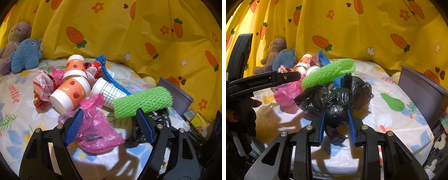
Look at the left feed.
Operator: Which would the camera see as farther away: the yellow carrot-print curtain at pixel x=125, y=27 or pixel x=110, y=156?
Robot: yellow carrot-print curtain at pixel x=125, y=27
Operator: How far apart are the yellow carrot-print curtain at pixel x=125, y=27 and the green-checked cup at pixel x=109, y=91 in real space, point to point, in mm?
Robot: 380
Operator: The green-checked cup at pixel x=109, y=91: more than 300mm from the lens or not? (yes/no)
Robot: No
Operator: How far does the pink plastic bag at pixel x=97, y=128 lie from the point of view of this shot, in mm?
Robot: 115
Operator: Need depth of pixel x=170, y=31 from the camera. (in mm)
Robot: 423
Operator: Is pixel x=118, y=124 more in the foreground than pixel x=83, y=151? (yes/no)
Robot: No
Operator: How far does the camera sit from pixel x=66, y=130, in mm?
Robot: 68
